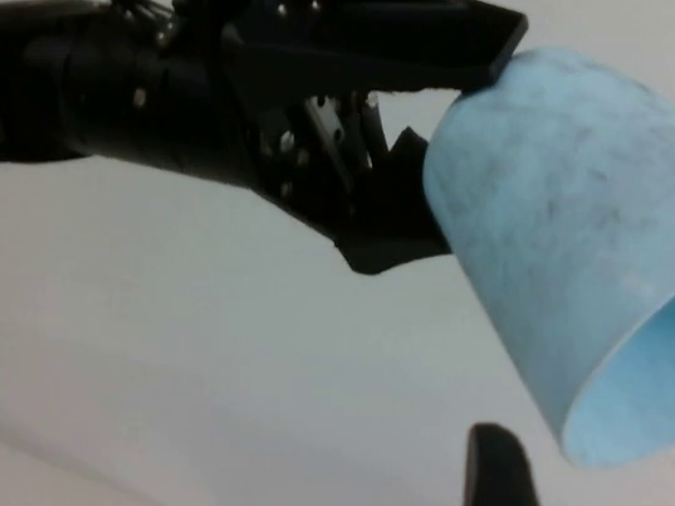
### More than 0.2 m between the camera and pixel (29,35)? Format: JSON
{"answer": true}

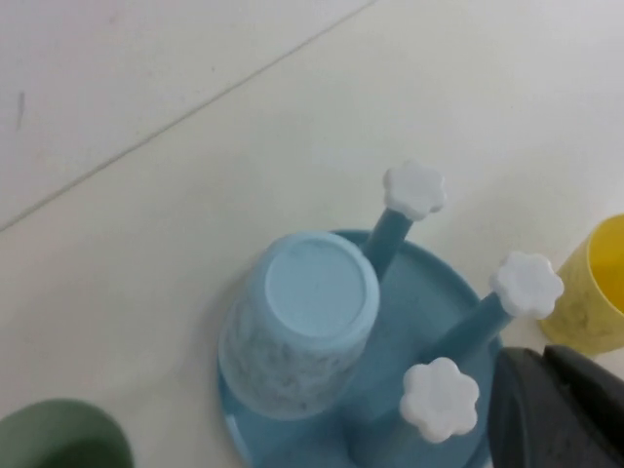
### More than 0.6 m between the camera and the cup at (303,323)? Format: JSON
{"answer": false}

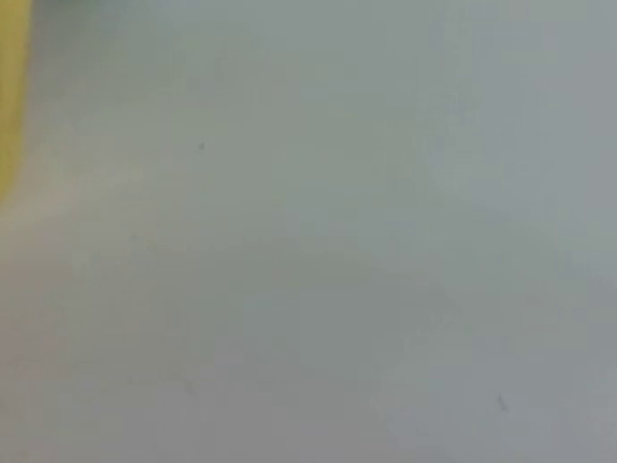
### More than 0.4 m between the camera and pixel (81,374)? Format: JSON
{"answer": false}

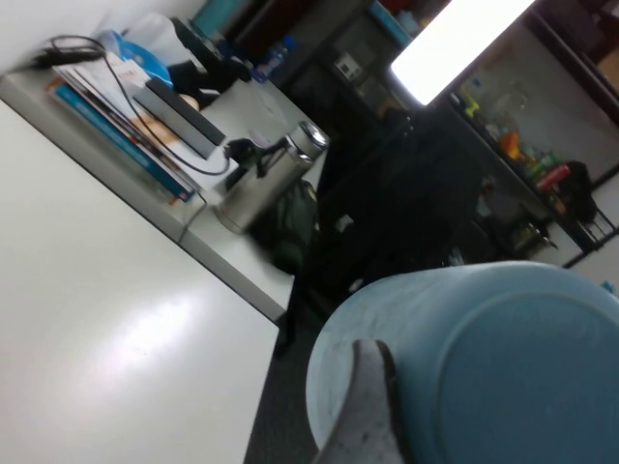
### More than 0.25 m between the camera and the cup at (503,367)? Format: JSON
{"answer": false}

